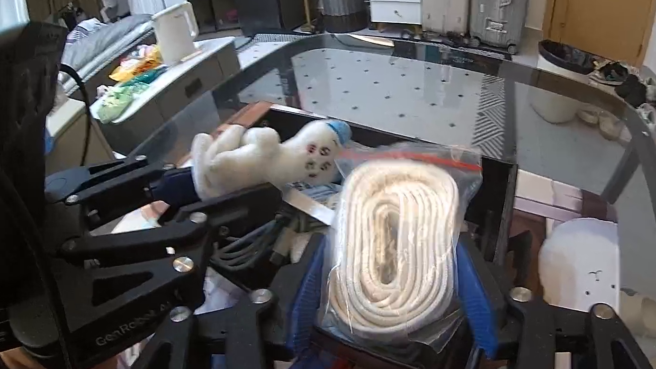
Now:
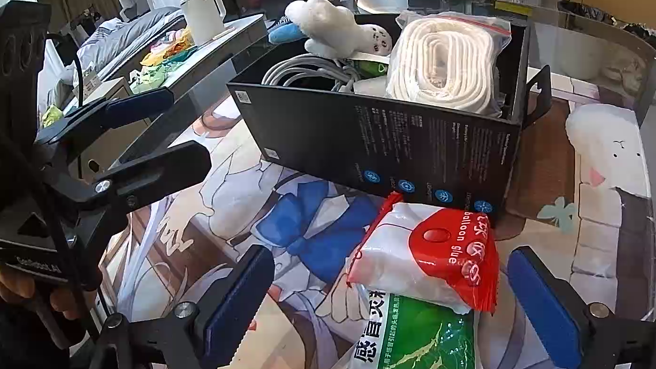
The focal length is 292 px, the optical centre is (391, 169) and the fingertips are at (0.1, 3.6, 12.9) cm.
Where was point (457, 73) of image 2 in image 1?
[408, 264]
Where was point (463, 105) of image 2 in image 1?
[415, 320]
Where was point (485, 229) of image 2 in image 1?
out of view
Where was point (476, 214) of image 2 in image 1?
out of view
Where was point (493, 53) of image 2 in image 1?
[458, 213]
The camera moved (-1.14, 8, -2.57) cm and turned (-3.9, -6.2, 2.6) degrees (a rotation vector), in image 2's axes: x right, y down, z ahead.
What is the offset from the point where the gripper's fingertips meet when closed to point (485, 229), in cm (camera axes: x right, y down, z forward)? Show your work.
Same point in image 1: out of view, so can't triangulate
Depth by eye: about 12.3 cm
Right of the camera: about 4.2 cm
Down from the camera: about 2.7 cm
Offset = (right, down, depth) - fingertips = (4.2, 2.7, 12.3) - (0.1, 3.6, 12.9) = (4.1, -0.9, -0.6) cm
Is that point where the fingertips would close? maybe
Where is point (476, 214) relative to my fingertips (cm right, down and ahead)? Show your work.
Same point in image 1: out of view, so can't triangulate
Depth by eye: about 13.3 cm
Right of the camera: about 4.0 cm
Down from the camera: about 2.2 cm
Offset = (right, down, depth) - fingertips = (4.0, 2.2, 13.3) - (0.1, 3.6, 12.9) = (3.9, -1.4, 0.4) cm
Is that point where the fingertips would close? maybe
